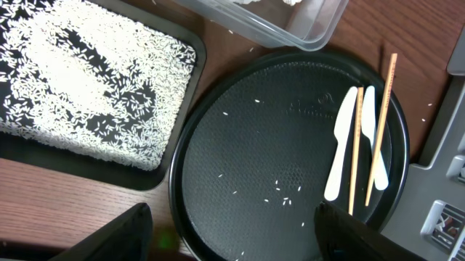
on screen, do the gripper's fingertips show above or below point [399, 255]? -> In the picture, the gripper's fingertips are above point [399, 255].
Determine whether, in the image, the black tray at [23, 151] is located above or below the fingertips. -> In the image, the black tray at [23, 151] is above the fingertips.
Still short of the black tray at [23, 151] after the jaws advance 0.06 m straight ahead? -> Yes.
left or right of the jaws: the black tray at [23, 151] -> Hmm, left.
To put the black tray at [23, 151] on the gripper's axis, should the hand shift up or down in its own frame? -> Move down.
